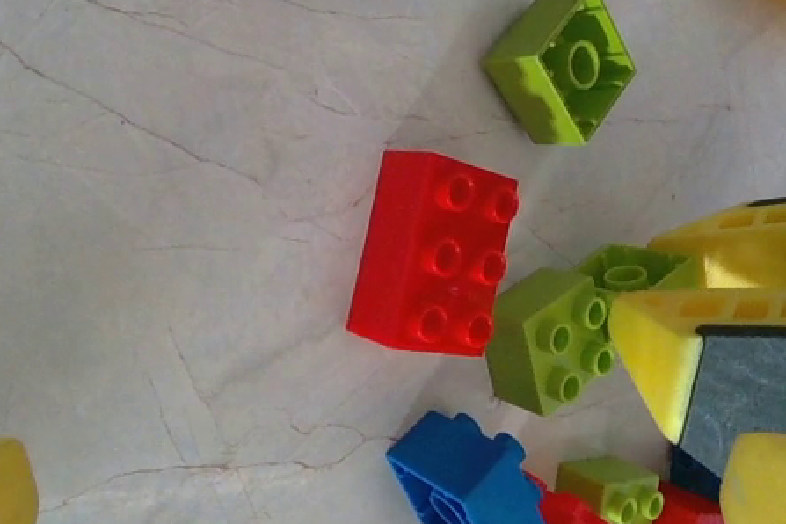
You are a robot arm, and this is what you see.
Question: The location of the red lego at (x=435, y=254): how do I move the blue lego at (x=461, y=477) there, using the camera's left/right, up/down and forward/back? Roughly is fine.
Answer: left 0.01 metres, up 0.06 metres, back 0.01 metres

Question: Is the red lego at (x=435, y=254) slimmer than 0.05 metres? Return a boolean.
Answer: true

